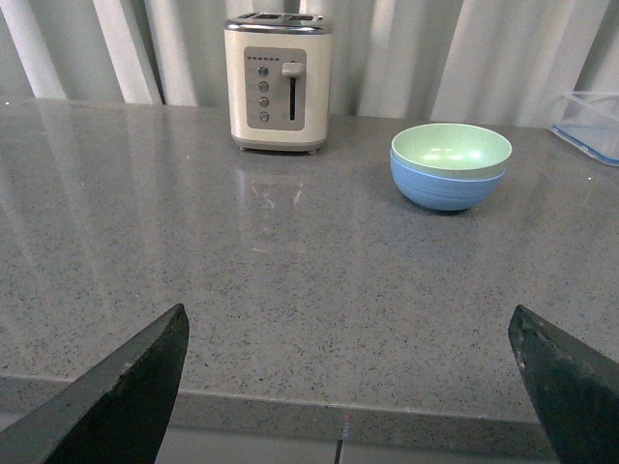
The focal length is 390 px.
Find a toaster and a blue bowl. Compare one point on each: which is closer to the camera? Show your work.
Toaster: pixel (278, 52), depth ≈ 50.1 cm
Blue bowl: pixel (435, 192), depth ≈ 42.1 cm
Compare the depths: 42.1 < 50.1
Answer: blue bowl
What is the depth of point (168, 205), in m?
0.455
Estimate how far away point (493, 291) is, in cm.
33.7
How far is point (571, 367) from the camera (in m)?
0.079
